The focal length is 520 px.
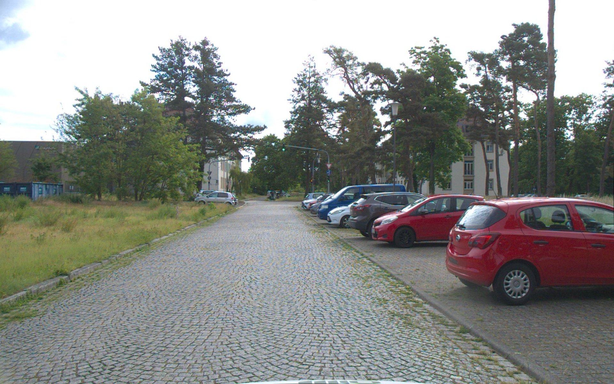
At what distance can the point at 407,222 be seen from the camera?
15057mm

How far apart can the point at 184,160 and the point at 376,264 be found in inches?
1474

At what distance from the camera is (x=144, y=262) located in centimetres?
1151

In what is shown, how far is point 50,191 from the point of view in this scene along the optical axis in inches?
1684

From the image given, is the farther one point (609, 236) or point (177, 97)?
point (177, 97)

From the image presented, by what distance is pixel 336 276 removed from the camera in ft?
31.6

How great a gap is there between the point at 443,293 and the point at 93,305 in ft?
17.3

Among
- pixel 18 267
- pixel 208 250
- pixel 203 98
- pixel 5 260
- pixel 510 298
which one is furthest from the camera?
pixel 203 98

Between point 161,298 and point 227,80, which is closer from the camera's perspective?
point 161,298

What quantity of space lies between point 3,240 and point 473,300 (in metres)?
13.7

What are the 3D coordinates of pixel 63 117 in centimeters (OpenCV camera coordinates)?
(-2220, -610, 4616)

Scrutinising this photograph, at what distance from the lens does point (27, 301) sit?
25.3 feet

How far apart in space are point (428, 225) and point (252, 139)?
5622cm

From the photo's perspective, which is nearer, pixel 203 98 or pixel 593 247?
pixel 593 247

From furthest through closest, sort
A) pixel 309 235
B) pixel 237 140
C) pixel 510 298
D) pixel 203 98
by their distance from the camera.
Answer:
pixel 237 140, pixel 203 98, pixel 309 235, pixel 510 298

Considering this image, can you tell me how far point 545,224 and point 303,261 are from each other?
526cm

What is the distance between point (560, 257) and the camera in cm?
744

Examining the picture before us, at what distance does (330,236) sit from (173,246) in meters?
6.79

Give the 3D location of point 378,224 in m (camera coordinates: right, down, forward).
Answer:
(2.07, 1.07, 16.13)

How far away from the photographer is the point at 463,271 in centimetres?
794

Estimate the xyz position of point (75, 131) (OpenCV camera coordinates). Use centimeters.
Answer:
(-2040, -476, 4450)

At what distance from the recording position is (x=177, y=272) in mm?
9986

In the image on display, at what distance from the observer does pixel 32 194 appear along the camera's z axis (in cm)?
3932
